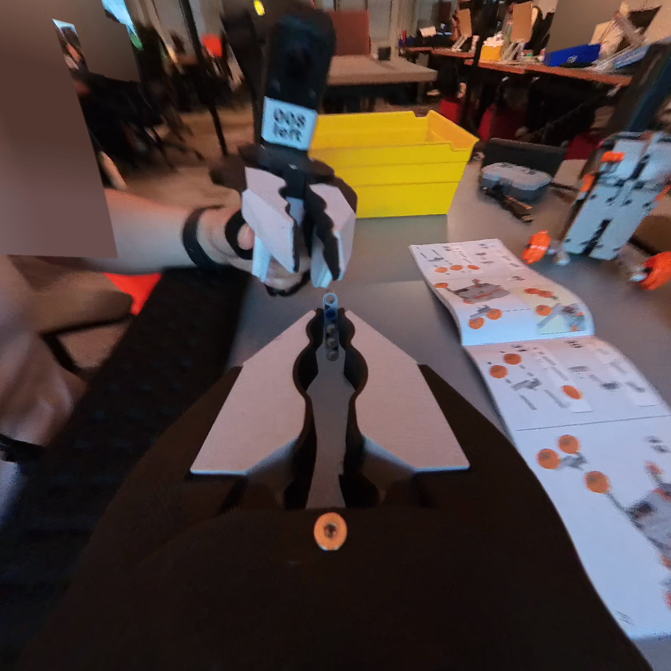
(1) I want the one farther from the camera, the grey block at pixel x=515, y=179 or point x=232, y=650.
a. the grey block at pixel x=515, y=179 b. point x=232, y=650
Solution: a
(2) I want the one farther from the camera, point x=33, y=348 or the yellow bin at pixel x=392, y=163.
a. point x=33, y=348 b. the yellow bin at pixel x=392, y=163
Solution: b
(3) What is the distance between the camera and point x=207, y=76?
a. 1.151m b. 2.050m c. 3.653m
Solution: b
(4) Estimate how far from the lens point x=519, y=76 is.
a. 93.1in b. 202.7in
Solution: a
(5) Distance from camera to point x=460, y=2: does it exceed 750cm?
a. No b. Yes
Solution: a
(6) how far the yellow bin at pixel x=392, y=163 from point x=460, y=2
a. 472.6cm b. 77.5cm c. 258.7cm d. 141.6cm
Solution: a
